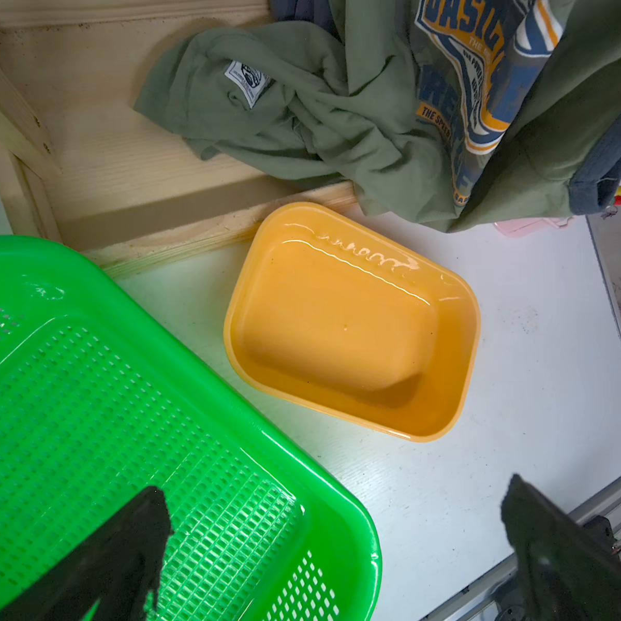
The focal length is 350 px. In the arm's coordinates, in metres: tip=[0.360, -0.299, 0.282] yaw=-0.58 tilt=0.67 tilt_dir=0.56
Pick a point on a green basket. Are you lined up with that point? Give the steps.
Green basket: pixel (29, 402)
Where the gripper would land if lowered straight down: (265, 411)
Offset right in the image ≈ -0.183 m
Offset up in the image ≈ 0.003 m
Image right, in the arm's axes = (cos(yaw), sin(yaw)) = (cos(-0.58), sin(-0.58)) = (0.836, -0.548)
Image up, in the arm's axes = (-sin(yaw), cos(yaw)) = (0.548, 0.836)
Move = offset right × image right + offset up × image up = -0.183 × (0.836, -0.548) + 0.003 × (0.548, 0.836) = (-0.151, 0.103) m
Goal = tip + move = (0.360, -0.299) + (-0.151, 0.103) = (0.209, -0.196) m
Distance to move = √((-0.151)² + 0.103²) = 0.183 m
Lined up (within 0.02 m)? 0.183 ≥ 0.02, so no
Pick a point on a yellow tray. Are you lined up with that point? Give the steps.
Yellow tray: pixel (353, 322)
Where the gripper would land if lowered straight down: (265, 411)
Offset right in the image ≈ 0.104 m
Offset up in the image ≈ 0.073 m
Image right, in the arm's axes = (cos(yaw), sin(yaw)) = (cos(-0.58), sin(-0.58)) = (0.836, -0.548)
Image up, in the arm's axes = (-sin(yaw), cos(yaw)) = (0.548, 0.836)
Move = offset right × image right + offset up × image up = 0.104 × (0.836, -0.548) + 0.073 × (0.548, 0.836) = (0.127, 0.004) m
Goal = tip + move = (0.360, -0.299) + (0.127, 0.004) = (0.487, -0.295) m
Distance to move = √(0.127² + 0.004²) = 0.127 m
Lined up (within 0.02 m)? 0.127 ≥ 0.02, so no
